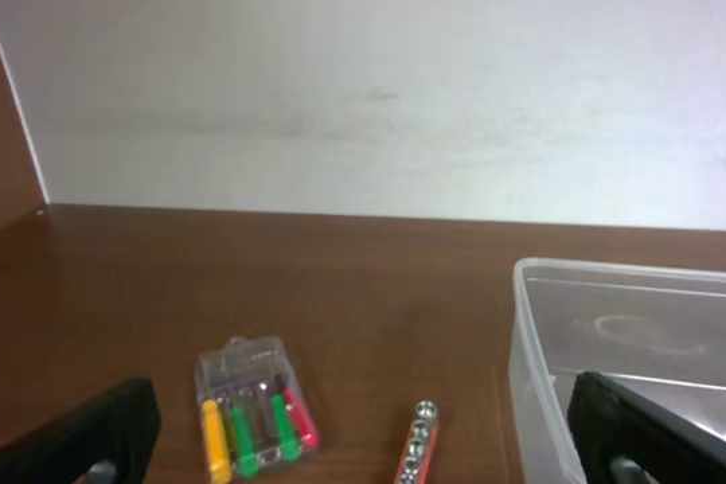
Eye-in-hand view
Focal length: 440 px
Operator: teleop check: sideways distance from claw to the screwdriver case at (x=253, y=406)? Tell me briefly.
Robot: For the screwdriver case at (x=253, y=406): 0.084 metres to the left.
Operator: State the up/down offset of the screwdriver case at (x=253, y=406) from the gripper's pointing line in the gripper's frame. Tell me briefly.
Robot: Target offset 0.178 metres down.
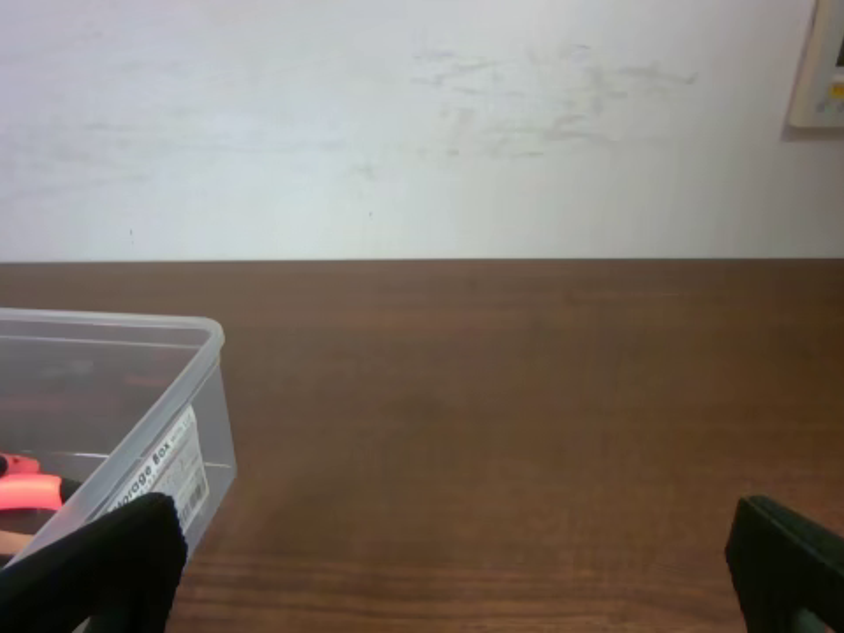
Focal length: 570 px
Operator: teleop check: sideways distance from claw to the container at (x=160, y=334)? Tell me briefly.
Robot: For the container at (x=160, y=334): 0.159 metres to the left.
